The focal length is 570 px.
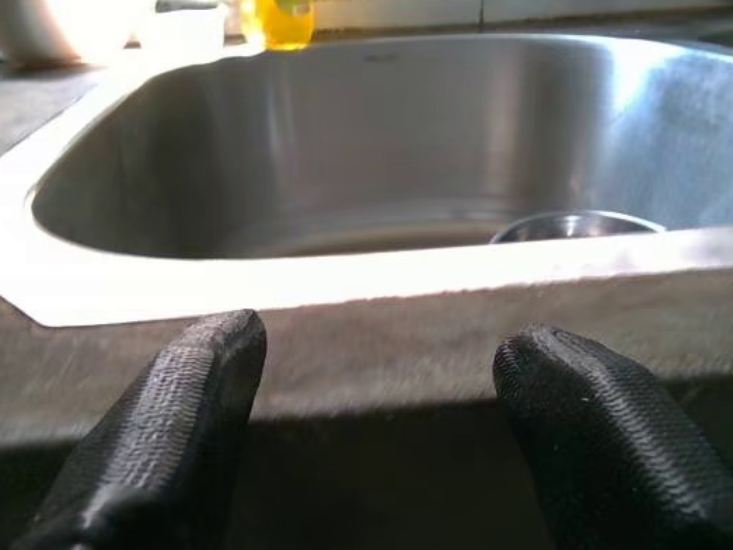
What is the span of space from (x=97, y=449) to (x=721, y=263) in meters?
0.148

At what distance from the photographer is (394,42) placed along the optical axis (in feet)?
1.790

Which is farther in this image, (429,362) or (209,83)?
(209,83)

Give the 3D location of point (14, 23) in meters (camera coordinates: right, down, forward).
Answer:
(-0.285, -0.204, 0.448)

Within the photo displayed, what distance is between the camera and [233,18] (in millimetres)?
535

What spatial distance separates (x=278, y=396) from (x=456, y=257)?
0.067m

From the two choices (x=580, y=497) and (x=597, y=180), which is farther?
(x=597, y=180)

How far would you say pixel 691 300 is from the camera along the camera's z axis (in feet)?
0.433

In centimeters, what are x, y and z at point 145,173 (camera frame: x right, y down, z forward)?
(-15.5, -7.1, 39.1)

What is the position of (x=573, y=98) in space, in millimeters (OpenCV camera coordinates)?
(192, -163, 533)

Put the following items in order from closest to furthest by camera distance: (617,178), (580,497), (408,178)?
1. (580,497)
2. (617,178)
3. (408,178)

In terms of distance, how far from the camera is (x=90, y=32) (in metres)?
0.475

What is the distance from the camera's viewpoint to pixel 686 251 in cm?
15.2

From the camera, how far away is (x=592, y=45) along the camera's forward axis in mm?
519

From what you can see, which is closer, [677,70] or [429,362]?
[429,362]

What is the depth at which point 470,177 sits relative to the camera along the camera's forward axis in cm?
60.2

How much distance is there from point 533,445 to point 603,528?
0.023 metres

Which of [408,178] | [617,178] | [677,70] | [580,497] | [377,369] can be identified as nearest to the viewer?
[580,497]

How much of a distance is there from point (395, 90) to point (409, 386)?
497 mm

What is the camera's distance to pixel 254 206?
0.552 m

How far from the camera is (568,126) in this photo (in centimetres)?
54.2

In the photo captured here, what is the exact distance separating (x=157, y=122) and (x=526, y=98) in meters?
0.341

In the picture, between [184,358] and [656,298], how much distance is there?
0.108 metres
